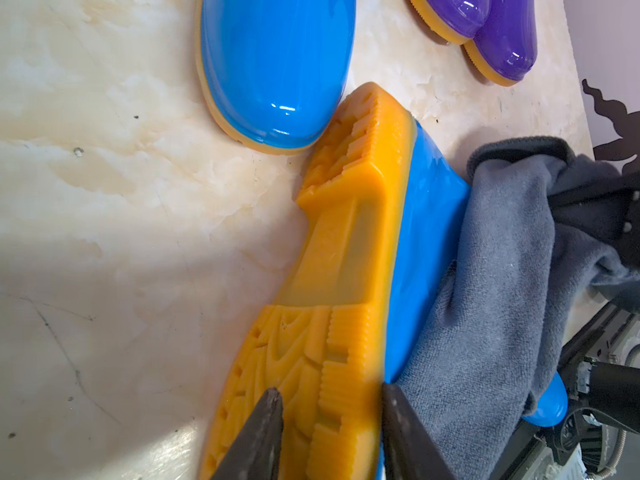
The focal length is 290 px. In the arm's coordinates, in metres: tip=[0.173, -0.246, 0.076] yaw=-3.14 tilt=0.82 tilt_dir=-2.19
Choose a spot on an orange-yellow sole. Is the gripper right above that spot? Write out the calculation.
Orange-yellow sole: pixel (313, 347)
Going straight down, the gripper lands at: (326, 406)
Offset right in the picture ~ -0.001 m
Offset up in the picture ~ 0.017 m
Picture right, in the arm's axes = (cos(yaw), sin(yaw)) = (cos(-3.14), sin(-3.14)) = (-1.000, -0.002)
Picture up, in the arm's axes = (-sin(yaw), cos(yaw)) = (0.002, -1.000)
Move = offset right * picture right + offset up * picture up = -0.001 * (-1.000, -0.002) + 0.017 * (0.002, -1.000) = (0.001, -0.017) m
Target = tip + move = (0.173, -0.246) + (0.001, -0.017) = (0.174, -0.263) m
Length of the move = sqrt(0.001**2 + (-0.017)**2) = 0.017 m
Lined up (within 0.02 m)? 0.017 < 0.02, so yes
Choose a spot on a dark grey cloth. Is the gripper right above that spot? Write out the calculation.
Dark grey cloth: pixel (478, 373)
Going straight down, the gripper lands at: (326, 406)
Offset right in the picture ~ 0.112 m
Offset up in the picture ~ -0.007 m (measured parallel to the ground, though from here the point appears above the landing spot)
Picture right, in the arm's axes = (cos(yaw), sin(yaw)) = (cos(-3.14), sin(-3.14)) = (-1.000, -0.002)
Picture up, in the arm's axes = (-sin(yaw), cos(yaw)) = (0.002, -1.000)
Move = offset right * picture right + offset up * picture up = 0.112 * (-1.000, -0.002) + (-0.007) * (0.002, -1.000) = (-0.112, 0.007) m
Target = tip + move = (0.173, -0.246) + (-0.112, 0.007) = (0.061, -0.239) m
Length of the move = sqrt((-0.112)**2 + 0.007**2) = 0.112 m
Lined up (within 0.02 m)? 0.112 >= 0.02, so no
